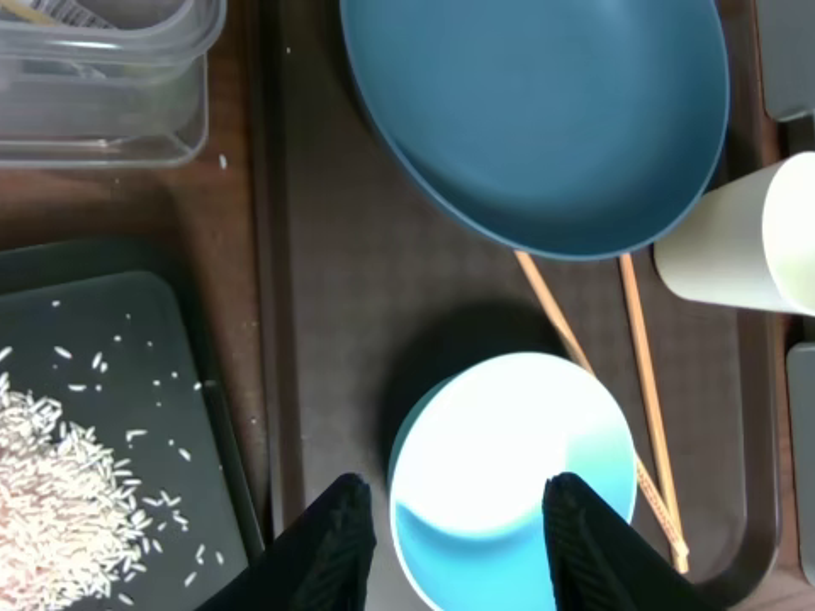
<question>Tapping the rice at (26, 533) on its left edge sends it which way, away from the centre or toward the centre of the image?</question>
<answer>toward the centre</answer>
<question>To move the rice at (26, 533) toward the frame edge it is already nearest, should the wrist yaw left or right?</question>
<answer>right</answer>
